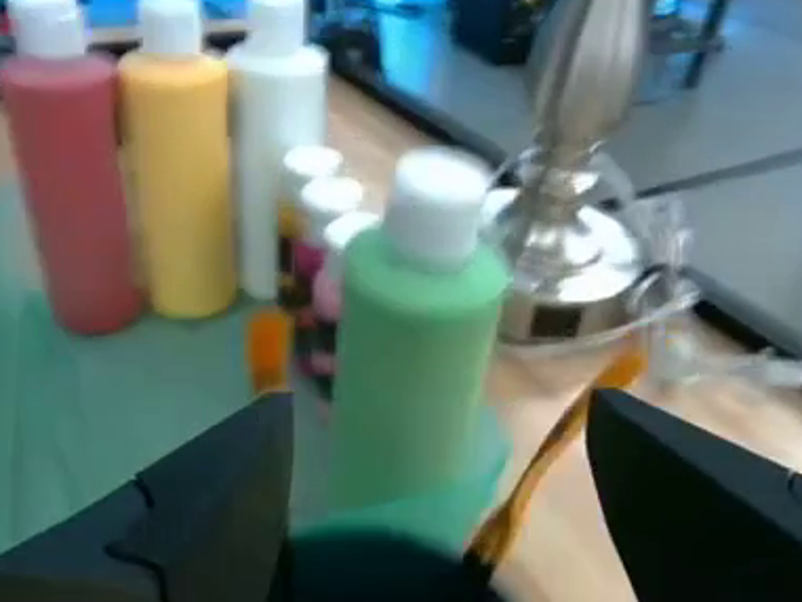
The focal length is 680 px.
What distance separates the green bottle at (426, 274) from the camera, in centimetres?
The depth is 19 centimetres.
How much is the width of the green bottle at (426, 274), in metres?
Just about 0.05 metres.
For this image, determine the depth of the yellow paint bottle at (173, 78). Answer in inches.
I'd say 12 inches.
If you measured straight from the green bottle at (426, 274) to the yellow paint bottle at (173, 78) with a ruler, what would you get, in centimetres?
Best guess: 18 centimetres.
